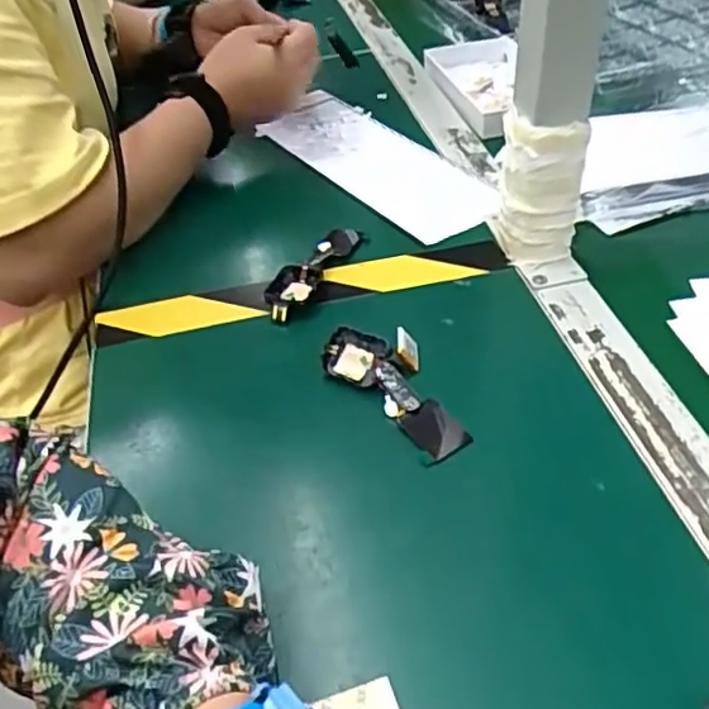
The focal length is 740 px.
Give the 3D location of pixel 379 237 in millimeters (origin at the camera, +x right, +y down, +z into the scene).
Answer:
(20, -93, 585)

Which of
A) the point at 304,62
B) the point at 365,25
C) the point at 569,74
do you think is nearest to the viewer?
the point at 569,74

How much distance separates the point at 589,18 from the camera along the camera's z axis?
1.436 feet

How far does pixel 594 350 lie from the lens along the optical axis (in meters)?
0.461

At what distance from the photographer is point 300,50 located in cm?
63.8

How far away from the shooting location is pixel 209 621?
267 mm

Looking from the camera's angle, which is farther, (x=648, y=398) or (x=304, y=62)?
(x=304, y=62)

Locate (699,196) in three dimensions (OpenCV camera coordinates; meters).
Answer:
(0.272, -0.124, 0.581)

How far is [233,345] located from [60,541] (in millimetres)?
217

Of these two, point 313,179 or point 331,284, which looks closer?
point 331,284

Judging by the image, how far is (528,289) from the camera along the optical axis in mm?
512

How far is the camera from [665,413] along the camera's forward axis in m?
0.420

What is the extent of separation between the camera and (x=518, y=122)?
1.549 ft

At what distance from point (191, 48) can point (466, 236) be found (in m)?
0.379

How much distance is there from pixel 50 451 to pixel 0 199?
24.6 cm

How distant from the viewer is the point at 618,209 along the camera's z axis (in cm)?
57.3

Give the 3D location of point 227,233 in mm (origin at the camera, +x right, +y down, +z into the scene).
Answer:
(-114, -108, 662)

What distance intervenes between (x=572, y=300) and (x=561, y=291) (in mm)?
12

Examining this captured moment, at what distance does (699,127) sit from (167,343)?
0.463 m

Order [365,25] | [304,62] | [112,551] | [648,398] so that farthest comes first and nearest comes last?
[365,25]
[304,62]
[648,398]
[112,551]

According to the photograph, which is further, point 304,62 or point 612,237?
point 304,62

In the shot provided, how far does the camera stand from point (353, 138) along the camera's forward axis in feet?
2.348

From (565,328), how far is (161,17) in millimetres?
595
